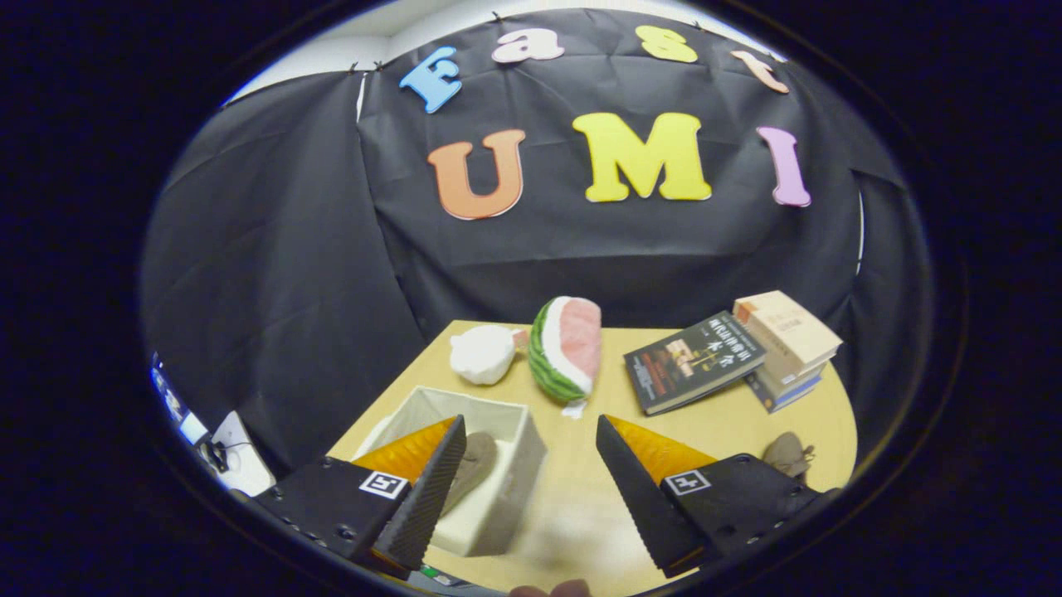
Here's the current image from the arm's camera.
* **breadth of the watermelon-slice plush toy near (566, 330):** 13.7 centimetres.
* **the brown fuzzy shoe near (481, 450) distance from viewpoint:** 35.6 centimetres.
